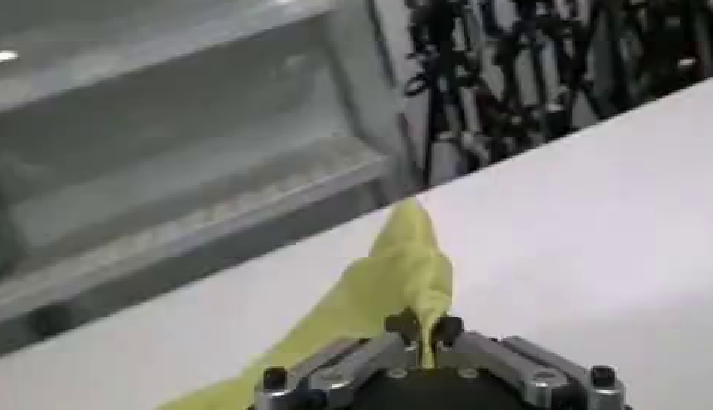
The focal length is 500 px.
From this vantage point, how far off is the spot at (38, 227) in feet? No need to be exact.
4
Need depth of the spot at (539, 337) from the camera. (in feet) No need to be exact.
1
Estimate how far from the lens the spot at (616, 2) is. (in feet) No need to be exact.
4
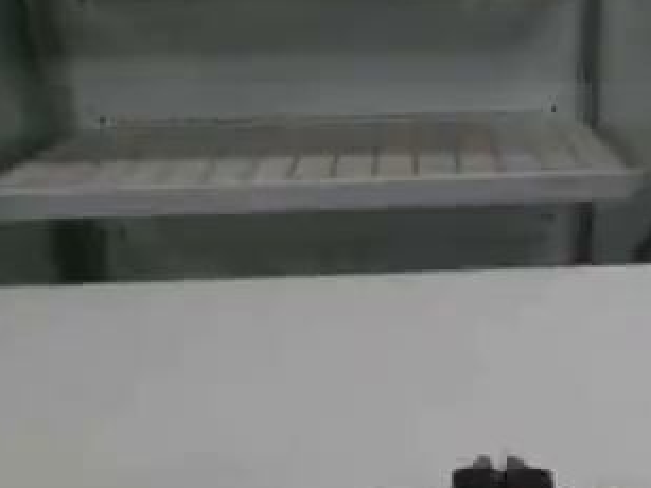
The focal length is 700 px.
From this vantage point, how far off is the spot at (546, 410) in feet? No need to be exact.
1
Need depth of the spot at (251, 26) from the camera. (in feet) No need to be exact.
4
Estimate how far from the lens the spot at (554, 368) is. (in feet) No need to be exact.
1
